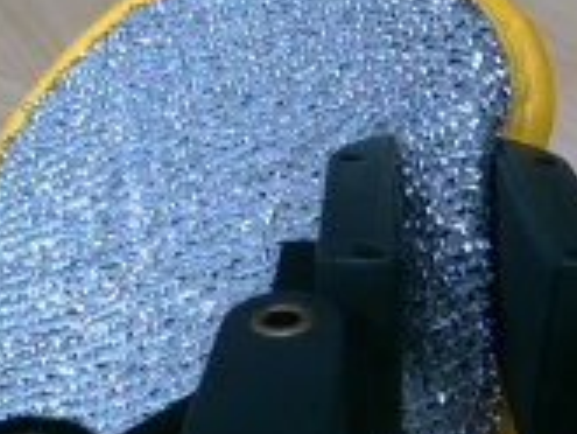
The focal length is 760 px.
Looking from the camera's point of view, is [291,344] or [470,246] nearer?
[291,344]

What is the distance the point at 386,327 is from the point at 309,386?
0.58 inches

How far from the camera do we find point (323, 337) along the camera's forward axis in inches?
2.64

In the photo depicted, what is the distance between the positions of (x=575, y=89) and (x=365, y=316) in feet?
0.756

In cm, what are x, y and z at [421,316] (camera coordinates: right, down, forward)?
(1.6, 1.2, 9.1)

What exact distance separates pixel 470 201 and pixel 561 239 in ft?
0.067

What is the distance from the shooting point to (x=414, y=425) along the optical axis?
0.088 meters

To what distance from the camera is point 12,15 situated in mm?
358

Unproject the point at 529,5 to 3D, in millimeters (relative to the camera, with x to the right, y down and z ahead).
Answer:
(99, -86, 298)

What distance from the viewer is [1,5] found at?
14.31 inches

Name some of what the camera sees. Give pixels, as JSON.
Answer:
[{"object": "scrubber", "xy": [218, 162]}]

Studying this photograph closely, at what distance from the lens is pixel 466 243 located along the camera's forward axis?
0.300 ft

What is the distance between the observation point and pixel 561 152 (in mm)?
261

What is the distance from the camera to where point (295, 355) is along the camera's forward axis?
66mm

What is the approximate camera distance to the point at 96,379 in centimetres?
10.1
